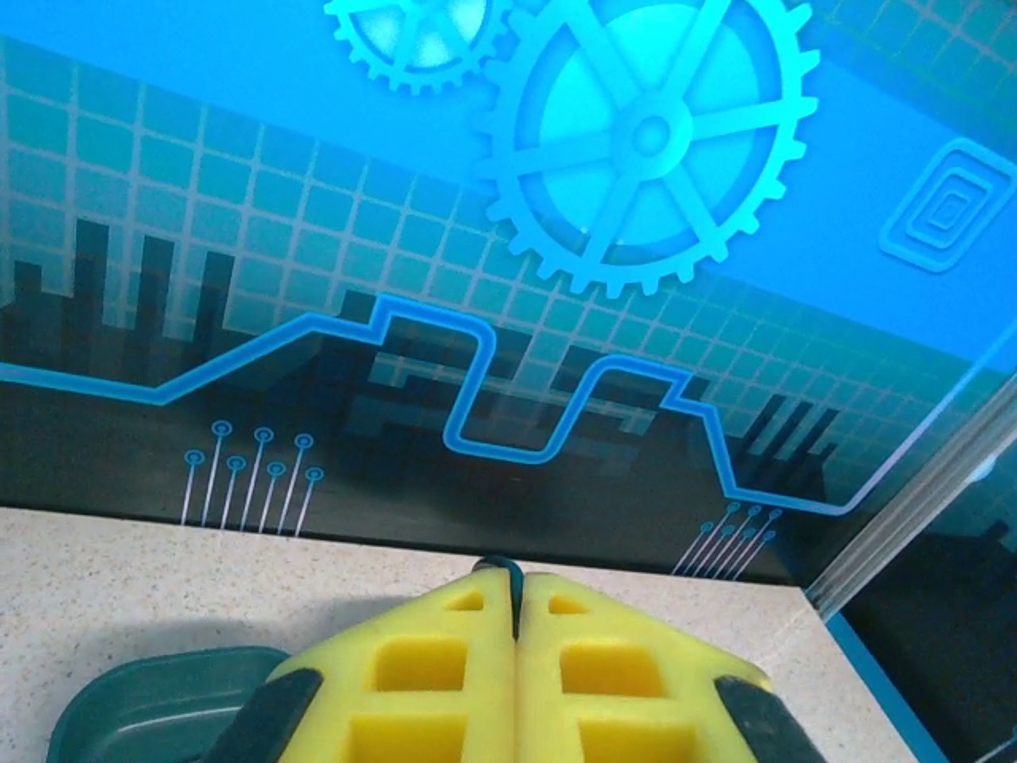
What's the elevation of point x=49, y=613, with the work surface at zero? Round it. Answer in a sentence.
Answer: Point x=49, y=613 is 0 centimeters above the work surface.
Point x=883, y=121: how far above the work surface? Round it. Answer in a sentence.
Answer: Measured up from the work surface, point x=883, y=121 is at 57 centimeters.
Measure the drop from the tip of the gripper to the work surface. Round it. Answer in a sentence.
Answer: To bring its tips level with the work surface, the hand must descend 46 centimeters.
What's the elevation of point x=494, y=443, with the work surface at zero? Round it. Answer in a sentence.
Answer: Relative to the work surface, the height of point x=494, y=443 is 16 centimeters.
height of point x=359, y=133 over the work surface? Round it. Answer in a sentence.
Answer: Relative to the work surface, the height of point x=359, y=133 is 41 centimeters.
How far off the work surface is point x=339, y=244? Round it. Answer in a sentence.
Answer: Measured up from the work surface, point x=339, y=244 is at 33 centimeters.
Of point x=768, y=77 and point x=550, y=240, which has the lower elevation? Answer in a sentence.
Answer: The one that's lower is point x=550, y=240.
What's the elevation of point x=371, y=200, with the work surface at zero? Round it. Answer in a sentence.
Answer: Relative to the work surface, the height of point x=371, y=200 is 37 centimeters.
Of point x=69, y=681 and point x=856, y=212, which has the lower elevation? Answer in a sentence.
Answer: The one that's lower is point x=69, y=681.
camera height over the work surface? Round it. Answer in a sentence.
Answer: The lens's height over the work surface is 53 centimeters.
